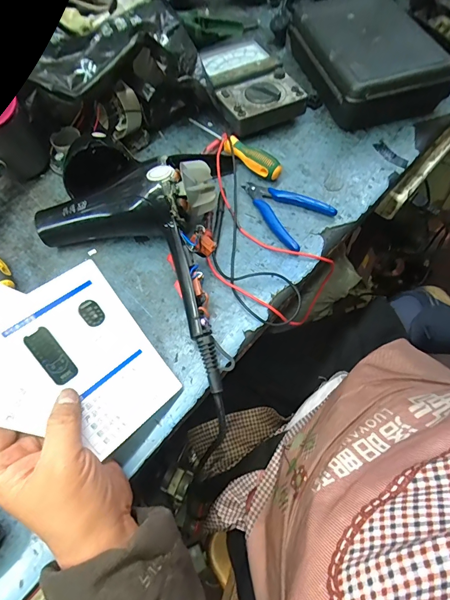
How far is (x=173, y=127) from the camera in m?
0.535

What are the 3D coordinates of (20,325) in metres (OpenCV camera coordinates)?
(-0.167, 0.021, 0.294)

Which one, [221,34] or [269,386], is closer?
[269,386]

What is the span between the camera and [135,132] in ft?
1.638

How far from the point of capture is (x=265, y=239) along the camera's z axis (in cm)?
43.8

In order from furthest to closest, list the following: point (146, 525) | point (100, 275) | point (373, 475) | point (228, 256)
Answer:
point (228, 256)
point (100, 275)
point (146, 525)
point (373, 475)

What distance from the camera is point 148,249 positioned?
17.39 inches

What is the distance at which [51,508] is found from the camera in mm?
250

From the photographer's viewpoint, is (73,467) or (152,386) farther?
(152,386)

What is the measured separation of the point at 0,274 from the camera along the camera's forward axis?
40.1 cm

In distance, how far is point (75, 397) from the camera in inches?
11.85

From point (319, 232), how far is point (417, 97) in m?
0.268

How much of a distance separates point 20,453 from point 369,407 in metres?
0.302

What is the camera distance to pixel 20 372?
0.952 feet

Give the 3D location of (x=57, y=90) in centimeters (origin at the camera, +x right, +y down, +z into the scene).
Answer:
(-19.5, -24.4, 41.8)

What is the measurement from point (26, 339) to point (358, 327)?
484 mm

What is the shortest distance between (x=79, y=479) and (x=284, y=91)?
0.515 m

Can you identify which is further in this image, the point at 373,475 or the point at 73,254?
the point at 73,254

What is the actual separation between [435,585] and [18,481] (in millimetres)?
260

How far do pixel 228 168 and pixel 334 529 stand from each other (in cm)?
41.0

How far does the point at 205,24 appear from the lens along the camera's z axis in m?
0.608

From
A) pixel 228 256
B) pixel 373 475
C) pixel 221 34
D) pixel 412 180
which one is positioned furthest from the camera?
pixel 221 34

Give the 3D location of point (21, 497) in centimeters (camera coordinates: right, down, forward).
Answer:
(-14.3, 13.8, 25.2)
